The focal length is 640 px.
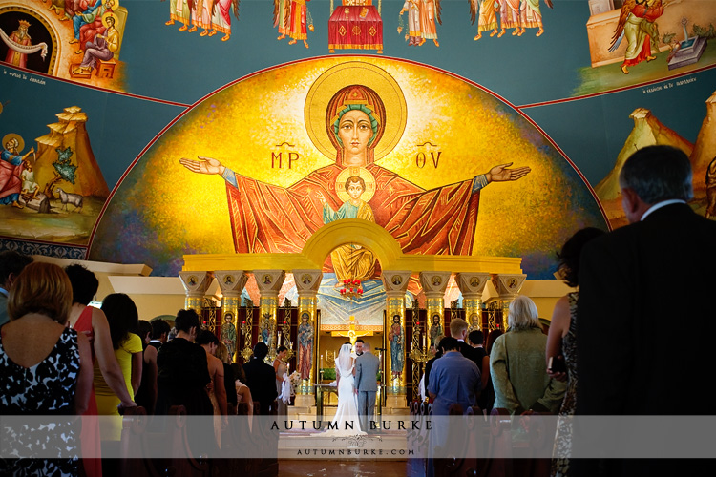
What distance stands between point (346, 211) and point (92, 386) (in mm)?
17850

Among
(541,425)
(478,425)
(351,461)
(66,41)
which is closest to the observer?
(541,425)

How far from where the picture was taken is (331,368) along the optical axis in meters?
18.0

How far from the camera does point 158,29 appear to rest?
62.8 feet

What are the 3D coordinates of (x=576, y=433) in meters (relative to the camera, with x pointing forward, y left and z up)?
(2.14, -0.73, -0.65)

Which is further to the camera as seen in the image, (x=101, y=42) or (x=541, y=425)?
(x=101, y=42)

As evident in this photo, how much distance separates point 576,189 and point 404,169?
5375 millimetres

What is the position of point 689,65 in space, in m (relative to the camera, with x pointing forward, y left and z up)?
(17.69, -9.15, 4.78)

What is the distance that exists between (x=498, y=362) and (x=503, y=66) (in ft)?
55.3

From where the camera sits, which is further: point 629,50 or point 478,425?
point 629,50

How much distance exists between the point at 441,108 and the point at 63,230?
1188 centimetres

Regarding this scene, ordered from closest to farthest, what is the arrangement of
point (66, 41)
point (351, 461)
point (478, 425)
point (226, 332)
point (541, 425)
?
1. point (541, 425)
2. point (478, 425)
3. point (351, 461)
4. point (226, 332)
5. point (66, 41)

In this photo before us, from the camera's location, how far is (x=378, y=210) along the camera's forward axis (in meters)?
20.9

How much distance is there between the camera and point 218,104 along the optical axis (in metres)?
20.0

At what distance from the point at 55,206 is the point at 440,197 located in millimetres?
11384

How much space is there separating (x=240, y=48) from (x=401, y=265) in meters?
9.11

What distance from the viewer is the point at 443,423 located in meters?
6.10

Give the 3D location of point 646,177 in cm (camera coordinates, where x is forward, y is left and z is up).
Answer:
(232, -104, 22)

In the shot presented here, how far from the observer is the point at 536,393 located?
457cm

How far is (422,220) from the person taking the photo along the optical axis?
2061 cm

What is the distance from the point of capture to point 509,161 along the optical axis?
2023 cm

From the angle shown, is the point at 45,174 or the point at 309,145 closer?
the point at 45,174

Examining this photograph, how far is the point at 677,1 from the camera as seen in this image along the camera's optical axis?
17703mm
